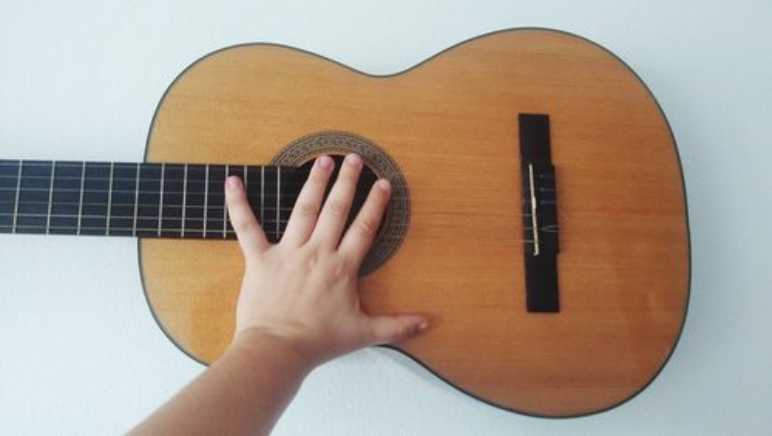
What's the camera's distance to the guitar bridge near column 539, row 215?
[1] 107.7 inches [2] 50.2 inches [3] 23.4 inches
Answer: [3]
Between the guitar bridge near column 539, row 215 and the spot at column 204, row 177, how far is it?
[1] 12.4 inches [2] 2.7 inches [3] 5.8 inches
Answer: [1]
Is the separation between the spot at column 204, row 177 and the camera under 56 inches?
[1] No [2] Yes
Answer: [2]
Find the real distance, not the image one, between the spot at column 589, row 254 and the spot at column 107, row 2.
[1] 37.9 inches [2] 22.7 inches [3] 63.4 inches
Answer: [2]
Work out how far the spot at column 107, row 2 is from the camera's viewpoint.
[1] 46.2 inches [2] 26.9 inches
Answer: [2]
If I'm looking through this camera, how far away is the spot at column 589, row 254?
[1] 45.3 inches [2] 23.5 inches
Answer: [2]
Give the depth of the spot at column 192, row 345 relative to the camera.
[1] 92.2 inches [2] 35.9 inches [3] 57.5 inches [4] 22.4 inches
Answer: [4]
